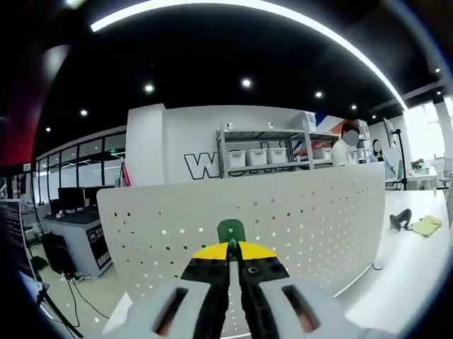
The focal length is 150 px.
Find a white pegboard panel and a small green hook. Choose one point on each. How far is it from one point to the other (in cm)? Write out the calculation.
White pegboard panel: pixel (296, 205), depth ≈ 21.5 cm
Small green hook: pixel (231, 231), depth ≈ 13.2 cm
Gap across the image ≈ 10.3 cm
Depth gap = 21.5 - 13.2 = 8.3 cm
Total distance = √(gap across the image² + depth gap²) = √(10.3² + 8.3²) = 13.2 cm
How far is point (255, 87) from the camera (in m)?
2.727
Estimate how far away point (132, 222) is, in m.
0.172
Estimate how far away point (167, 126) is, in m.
2.533
